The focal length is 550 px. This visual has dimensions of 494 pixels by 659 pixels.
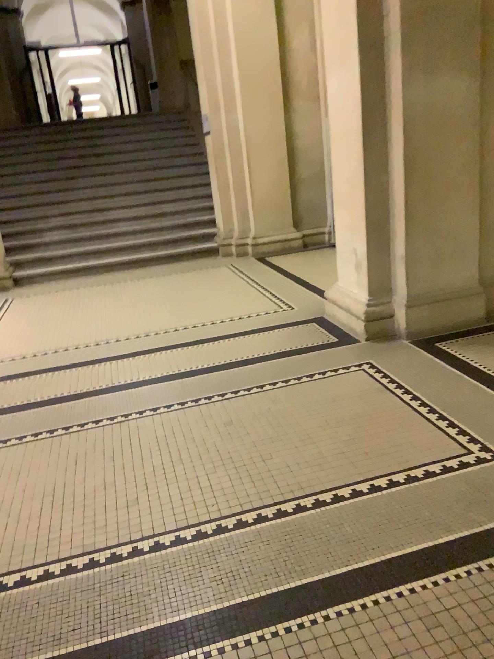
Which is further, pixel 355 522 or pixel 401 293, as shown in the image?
pixel 401 293

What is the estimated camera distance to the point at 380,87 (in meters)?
3.42

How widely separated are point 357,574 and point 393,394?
1343 millimetres

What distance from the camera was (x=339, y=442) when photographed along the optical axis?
2559mm

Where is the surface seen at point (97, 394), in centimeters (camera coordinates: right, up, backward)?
(-92, -44, -340)

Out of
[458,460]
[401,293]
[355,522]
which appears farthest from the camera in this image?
[401,293]

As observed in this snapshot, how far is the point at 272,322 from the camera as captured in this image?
14.3ft

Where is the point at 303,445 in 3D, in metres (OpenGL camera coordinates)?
(0.27, -0.58, -2.58)

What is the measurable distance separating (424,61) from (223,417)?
7.90 feet

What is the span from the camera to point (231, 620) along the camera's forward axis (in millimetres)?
1657

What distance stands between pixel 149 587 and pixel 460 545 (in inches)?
41.3

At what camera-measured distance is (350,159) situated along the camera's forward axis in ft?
12.2

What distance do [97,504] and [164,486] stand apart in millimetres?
285

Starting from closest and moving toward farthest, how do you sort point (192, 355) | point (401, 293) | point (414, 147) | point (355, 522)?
point (355, 522) < point (414, 147) < point (401, 293) < point (192, 355)

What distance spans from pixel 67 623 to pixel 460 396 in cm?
211

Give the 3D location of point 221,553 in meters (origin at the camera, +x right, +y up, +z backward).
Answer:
(-0.09, -0.82, -1.94)

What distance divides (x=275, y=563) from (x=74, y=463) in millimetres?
1217

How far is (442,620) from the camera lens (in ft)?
5.13

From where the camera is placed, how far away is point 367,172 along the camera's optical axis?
11.9ft

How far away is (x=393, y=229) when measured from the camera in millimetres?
3574

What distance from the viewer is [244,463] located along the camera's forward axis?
2.49 metres

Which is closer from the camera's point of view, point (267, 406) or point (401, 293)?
point (267, 406)
